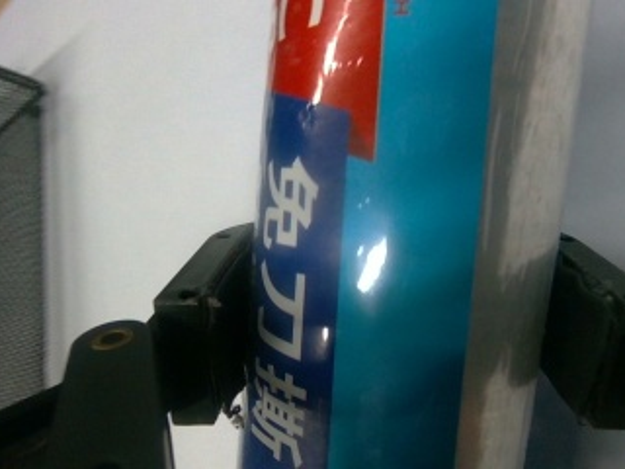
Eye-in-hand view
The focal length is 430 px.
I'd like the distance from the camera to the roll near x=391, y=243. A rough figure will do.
about 0.05 m
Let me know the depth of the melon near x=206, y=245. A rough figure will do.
This photo doesn't show any melon.
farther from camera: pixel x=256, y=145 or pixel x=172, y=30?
pixel x=172, y=30
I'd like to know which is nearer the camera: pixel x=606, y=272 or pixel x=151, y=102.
pixel x=606, y=272
